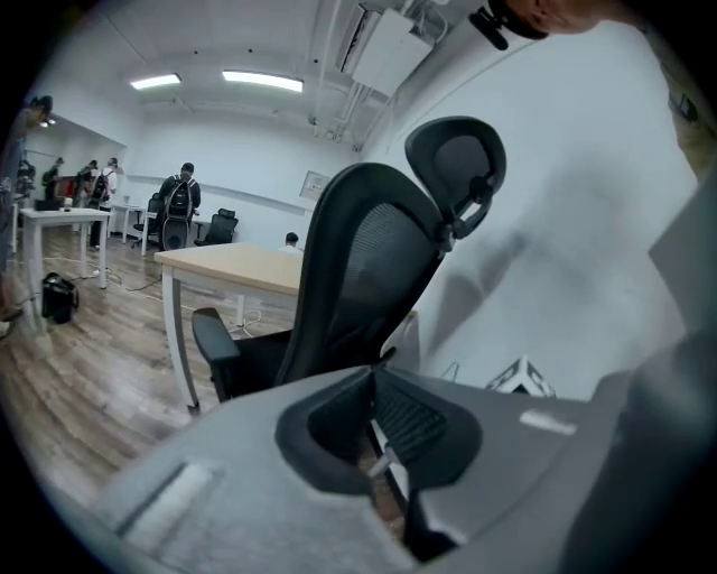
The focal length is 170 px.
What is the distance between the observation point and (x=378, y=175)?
0.17 metres

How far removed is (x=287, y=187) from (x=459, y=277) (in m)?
3.81

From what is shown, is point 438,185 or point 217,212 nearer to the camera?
point 438,185

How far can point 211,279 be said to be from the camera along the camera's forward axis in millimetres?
446

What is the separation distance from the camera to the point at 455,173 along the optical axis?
25.6 centimetres

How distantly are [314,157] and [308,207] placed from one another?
45.43 inches

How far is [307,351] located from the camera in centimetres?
25.0

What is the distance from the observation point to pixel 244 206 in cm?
294.5

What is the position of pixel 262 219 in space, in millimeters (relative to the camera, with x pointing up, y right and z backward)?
(1422, -2119, -3124)

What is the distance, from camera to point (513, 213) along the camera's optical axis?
15.20 inches

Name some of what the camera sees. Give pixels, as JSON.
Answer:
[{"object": "thin pale strip", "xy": [398, 477]}]

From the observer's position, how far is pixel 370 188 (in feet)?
0.55

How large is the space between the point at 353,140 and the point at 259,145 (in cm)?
204.4

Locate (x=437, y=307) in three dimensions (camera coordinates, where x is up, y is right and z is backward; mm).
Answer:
(-81, 283, -614)

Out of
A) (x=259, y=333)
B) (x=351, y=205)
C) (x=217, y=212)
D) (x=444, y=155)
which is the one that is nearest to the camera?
(x=351, y=205)

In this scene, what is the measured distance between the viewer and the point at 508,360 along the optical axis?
0.33 meters

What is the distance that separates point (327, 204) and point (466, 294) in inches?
20.68

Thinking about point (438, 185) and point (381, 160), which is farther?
point (381, 160)
